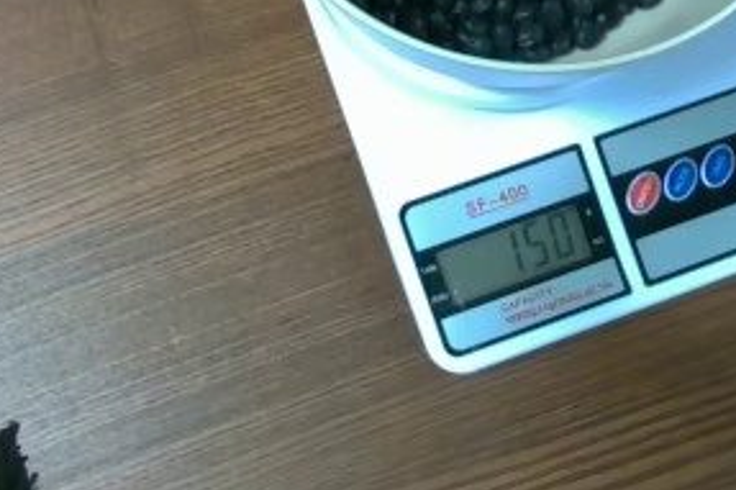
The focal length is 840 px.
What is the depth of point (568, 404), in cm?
29.9
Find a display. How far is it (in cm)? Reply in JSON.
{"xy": [498, 262], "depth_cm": 28.8}
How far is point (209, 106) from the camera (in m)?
0.315
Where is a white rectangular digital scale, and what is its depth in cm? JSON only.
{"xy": [578, 203], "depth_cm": 29.1}
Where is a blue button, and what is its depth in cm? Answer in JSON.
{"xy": [721, 160], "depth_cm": 29.5}
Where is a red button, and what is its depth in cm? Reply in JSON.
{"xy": [647, 185], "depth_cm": 29.3}
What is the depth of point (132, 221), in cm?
30.6
